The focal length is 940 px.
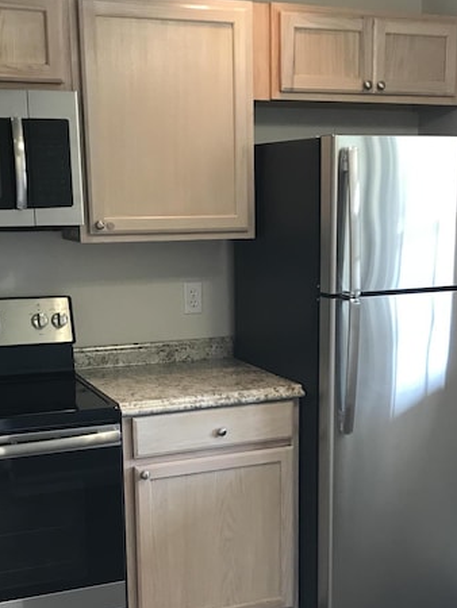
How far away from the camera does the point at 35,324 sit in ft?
10.2

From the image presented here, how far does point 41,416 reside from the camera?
2607 mm

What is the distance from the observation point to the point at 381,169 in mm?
2794

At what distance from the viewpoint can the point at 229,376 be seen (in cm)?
313

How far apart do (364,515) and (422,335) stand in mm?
594

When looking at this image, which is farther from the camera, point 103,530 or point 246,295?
point 246,295

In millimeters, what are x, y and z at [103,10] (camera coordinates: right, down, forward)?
(-366, -858, 2887)

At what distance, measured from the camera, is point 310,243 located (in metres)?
2.88

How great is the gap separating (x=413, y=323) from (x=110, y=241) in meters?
0.97

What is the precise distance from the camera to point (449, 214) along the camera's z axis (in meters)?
2.91

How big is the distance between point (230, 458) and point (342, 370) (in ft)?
1.47

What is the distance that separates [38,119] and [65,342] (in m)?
0.75

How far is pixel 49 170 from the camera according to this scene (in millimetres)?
2796

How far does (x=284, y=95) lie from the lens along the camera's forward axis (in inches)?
124

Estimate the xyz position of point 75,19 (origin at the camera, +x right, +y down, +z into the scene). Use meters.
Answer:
(-0.45, -0.83, 2.87)

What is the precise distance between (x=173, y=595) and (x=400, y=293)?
1.17 meters

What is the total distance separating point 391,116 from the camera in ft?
12.0

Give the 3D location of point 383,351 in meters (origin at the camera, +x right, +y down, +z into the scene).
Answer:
(0.47, 0.15, 2.85)

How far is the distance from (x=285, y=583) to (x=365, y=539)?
31cm

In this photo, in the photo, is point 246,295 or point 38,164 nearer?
point 38,164
